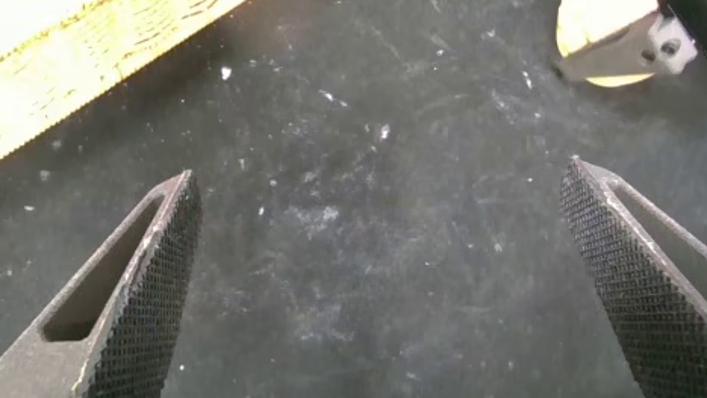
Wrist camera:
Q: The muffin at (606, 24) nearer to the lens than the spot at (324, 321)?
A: No.
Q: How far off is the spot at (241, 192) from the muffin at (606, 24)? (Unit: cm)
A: 21.9 centimeters.
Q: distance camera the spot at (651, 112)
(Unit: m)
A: 0.306 meters.
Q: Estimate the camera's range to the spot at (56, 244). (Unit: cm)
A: 22.2 centimeters.
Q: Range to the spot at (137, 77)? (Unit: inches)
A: 9.8 inches.
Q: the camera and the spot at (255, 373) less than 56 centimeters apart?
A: Yes.
